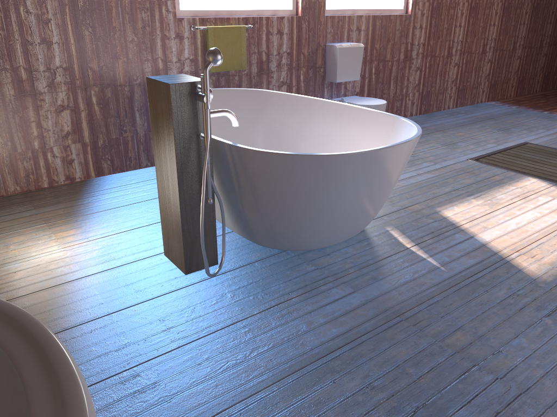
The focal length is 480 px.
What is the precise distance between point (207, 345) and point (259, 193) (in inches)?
30.7

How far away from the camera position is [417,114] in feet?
19.5

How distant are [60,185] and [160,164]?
168cm

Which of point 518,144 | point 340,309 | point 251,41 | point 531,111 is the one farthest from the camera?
point 531,111

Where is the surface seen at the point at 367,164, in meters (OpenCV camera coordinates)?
(0.42, -0.21, 2.26)

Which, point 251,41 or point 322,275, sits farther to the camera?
point 251,41

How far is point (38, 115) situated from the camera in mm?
3438

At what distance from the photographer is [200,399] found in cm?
168

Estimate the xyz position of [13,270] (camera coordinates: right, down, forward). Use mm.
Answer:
(-1370, 319, 2492)

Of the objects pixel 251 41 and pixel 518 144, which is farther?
pixel 518 144

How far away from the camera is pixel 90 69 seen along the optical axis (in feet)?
11.6

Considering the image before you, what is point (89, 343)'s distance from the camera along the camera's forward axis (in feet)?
6.43

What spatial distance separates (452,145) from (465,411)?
351 centimetres

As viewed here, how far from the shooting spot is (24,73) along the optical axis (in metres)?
3.31

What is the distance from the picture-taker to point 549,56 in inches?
292

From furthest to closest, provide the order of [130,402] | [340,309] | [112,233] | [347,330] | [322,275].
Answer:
1. [112,233]
2. [322,275]
3. [340,309]
4. [347,330]
5. [130,402]

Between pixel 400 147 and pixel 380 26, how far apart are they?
3260 millimetres

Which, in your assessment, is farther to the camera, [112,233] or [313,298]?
[112,233]

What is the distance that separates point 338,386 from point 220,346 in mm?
503

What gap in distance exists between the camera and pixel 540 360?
187cm

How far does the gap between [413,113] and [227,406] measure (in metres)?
4.98

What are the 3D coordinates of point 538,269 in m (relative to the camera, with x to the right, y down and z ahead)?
(1.36, 0.32, 2.52)

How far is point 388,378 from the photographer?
178 centimetres
